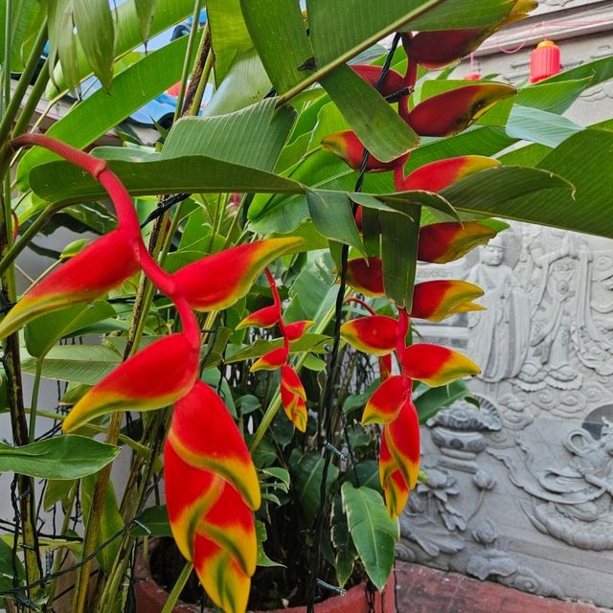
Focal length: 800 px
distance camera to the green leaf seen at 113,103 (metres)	1.67
